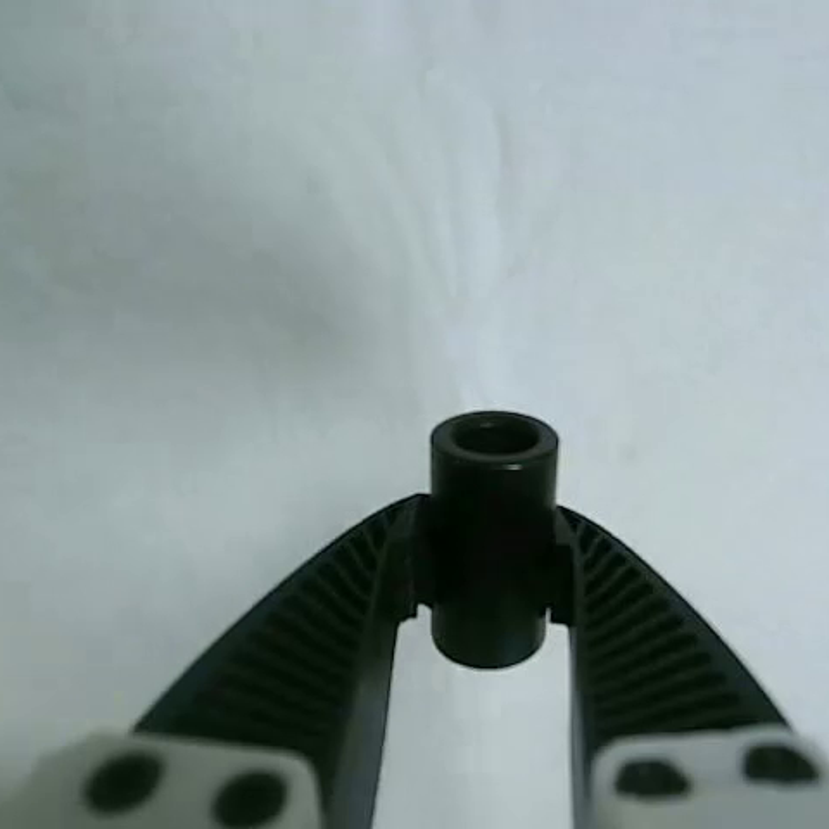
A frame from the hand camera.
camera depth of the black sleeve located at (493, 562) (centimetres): 12.7
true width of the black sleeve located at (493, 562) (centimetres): 2.5
